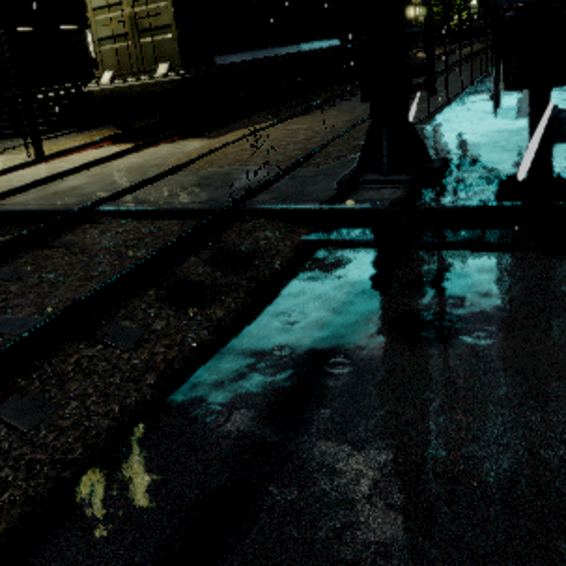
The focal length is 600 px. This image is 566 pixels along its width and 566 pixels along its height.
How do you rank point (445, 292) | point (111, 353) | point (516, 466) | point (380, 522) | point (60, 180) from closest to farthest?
point (380, 522), point (516, 466), point (111, 353), point (445, 292), point (60, 180)

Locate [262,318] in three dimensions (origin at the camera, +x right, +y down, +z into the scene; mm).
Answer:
(-178, 250, 4579)

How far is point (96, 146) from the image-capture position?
13.9 m

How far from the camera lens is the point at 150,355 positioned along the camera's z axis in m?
4.06

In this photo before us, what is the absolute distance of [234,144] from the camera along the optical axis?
35.5 ft

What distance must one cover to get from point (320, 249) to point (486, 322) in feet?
6.74

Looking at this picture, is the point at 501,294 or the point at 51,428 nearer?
the point at 51,428

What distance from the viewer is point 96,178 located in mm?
9718

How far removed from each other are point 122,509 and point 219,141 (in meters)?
9.72

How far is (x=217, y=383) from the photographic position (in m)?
3.76

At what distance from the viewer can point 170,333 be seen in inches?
171

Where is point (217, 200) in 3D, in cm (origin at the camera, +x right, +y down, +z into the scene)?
(-82, -102, 717)

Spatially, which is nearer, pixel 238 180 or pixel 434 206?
pixel 434 206

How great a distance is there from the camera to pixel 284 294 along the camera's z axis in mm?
4970

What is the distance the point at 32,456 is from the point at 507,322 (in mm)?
3041

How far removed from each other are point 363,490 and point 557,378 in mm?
1388

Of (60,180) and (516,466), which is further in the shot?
(60,180)

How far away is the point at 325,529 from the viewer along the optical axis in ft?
8.64

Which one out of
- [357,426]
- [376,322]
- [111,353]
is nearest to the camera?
[357,426]

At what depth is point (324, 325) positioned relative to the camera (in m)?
4.37

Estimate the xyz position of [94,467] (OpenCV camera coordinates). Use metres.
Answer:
(-0.99, 0.94, 3.10)

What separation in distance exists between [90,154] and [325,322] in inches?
398

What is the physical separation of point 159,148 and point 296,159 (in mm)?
4424
